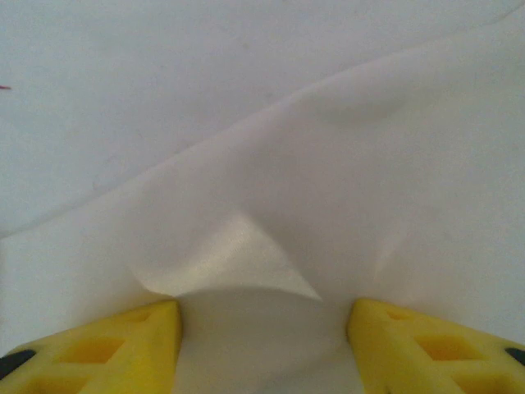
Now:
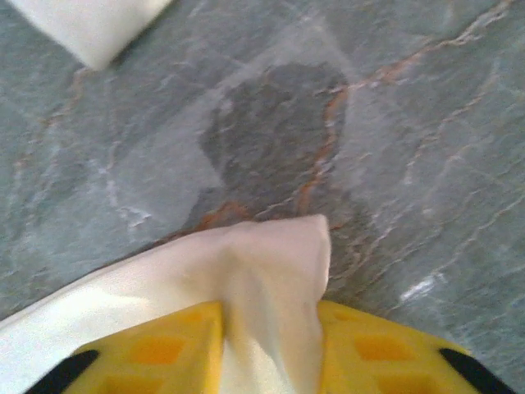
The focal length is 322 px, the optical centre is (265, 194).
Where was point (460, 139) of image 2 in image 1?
out of view
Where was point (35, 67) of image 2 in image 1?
out of view
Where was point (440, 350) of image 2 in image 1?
on the gripper
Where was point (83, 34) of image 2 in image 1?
out of view
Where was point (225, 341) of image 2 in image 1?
moved
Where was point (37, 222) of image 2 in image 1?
out of view
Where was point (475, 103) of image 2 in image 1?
out of view
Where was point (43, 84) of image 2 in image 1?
out of view
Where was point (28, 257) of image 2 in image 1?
out of view
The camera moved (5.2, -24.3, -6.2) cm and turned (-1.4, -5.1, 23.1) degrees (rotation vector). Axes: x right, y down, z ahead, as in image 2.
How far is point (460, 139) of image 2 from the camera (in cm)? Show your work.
Same point in image 1: out of view, so can't triangulate
Estimated depth ≈ 8.0 cm
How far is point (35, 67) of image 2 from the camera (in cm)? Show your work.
Same point in image 1: out of view, so can't triangulate
Estimated depth ≈ 8.2 cm
